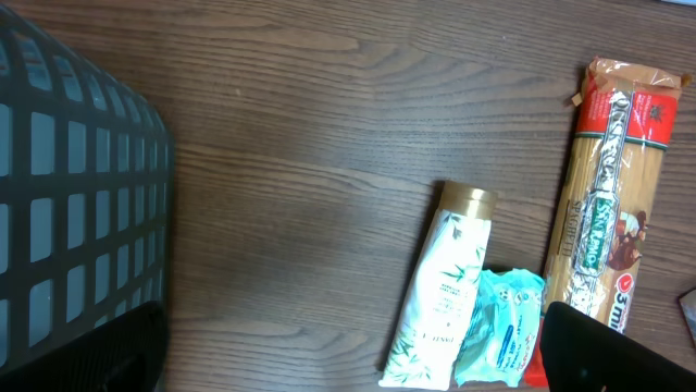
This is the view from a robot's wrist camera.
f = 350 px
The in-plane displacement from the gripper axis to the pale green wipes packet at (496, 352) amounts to 13.9 centimeters right and 20.5 centimeters down.
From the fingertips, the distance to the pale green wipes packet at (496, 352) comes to 29.7 centimeters.
